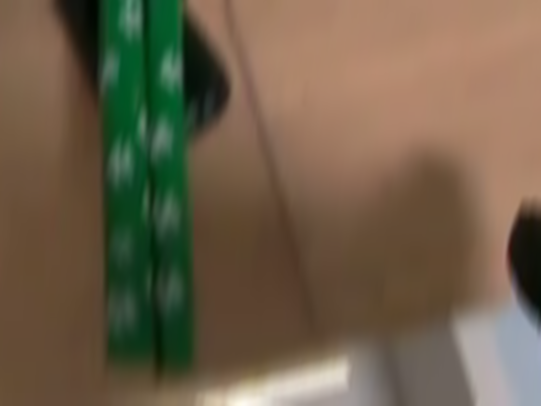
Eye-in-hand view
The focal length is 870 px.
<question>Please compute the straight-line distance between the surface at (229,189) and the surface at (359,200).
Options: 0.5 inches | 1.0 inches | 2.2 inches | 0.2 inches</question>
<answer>1.0 inches</answer>
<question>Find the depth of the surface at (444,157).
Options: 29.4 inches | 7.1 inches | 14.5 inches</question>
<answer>7.1 inches</answer>
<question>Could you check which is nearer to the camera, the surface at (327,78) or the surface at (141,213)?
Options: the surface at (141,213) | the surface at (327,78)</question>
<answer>the surface at (141,213)</answer>
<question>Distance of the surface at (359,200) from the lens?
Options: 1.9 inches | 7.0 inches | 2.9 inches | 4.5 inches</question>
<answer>7.0 inches</answer>
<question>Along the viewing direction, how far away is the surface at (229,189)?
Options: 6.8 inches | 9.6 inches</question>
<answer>6.8 inches</answer>
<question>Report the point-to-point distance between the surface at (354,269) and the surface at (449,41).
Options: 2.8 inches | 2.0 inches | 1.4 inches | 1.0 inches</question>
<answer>2.0 inches</answer>
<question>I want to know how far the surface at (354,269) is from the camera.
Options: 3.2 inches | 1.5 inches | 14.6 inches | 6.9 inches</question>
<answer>6.9 inches</answer>
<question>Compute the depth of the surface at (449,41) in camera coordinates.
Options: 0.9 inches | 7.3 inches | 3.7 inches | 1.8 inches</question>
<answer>7.3 inches</answer>
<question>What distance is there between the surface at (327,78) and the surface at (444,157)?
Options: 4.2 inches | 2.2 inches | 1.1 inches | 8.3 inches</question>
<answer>1.1 inches</answer>
